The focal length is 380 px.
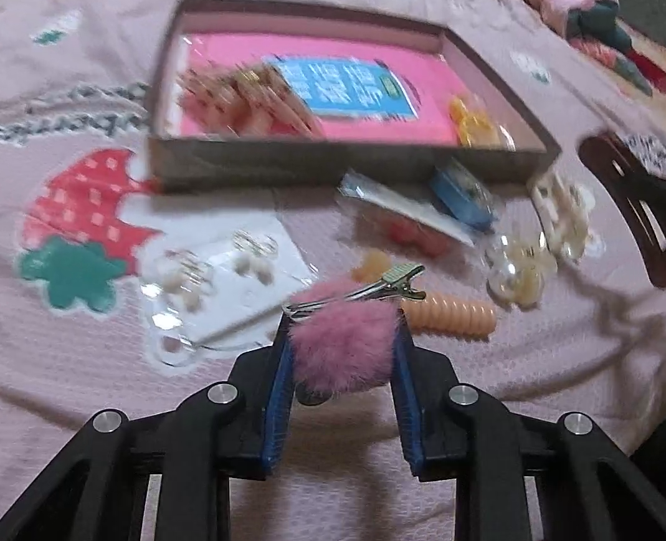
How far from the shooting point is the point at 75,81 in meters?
0.22

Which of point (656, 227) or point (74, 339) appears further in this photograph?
point (656, 227)

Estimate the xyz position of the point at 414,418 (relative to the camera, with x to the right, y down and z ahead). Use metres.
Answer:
(0.017, 0.031, 0.075)

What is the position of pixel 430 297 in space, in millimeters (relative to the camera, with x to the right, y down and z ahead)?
(47, 14, 183)

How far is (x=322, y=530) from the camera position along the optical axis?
127 millimetres

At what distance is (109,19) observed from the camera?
27.6 cm

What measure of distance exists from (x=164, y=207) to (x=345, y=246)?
0.332 ft

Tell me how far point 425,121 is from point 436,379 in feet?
0.86

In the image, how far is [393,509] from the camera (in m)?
0.14

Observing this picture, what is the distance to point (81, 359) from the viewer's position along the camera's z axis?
135 millimetres

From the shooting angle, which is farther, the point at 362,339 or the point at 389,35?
the point at 389,35

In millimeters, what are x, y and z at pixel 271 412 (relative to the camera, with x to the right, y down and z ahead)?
(-13, 31, 79)

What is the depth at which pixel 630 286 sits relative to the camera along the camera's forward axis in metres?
0.23

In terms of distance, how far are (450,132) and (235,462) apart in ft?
0.98

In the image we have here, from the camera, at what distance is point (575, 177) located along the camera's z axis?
307 millimetres

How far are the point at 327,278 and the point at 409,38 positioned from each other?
330 millimetres

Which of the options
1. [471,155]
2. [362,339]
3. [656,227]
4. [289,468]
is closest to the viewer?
[362,339]

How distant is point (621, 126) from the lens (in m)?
0.41

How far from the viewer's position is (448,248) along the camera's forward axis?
0.666 feet

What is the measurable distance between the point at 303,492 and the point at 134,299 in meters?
0.11

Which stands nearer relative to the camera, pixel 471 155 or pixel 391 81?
pixel 471 155

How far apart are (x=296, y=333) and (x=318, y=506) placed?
0.265 ft

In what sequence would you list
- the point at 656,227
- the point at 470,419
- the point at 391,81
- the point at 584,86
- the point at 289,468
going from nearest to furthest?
1. the point at 470,419
2. the point at 289,468
3. the point at 656,227
4. the point at 391,81
5. the point at 584,86
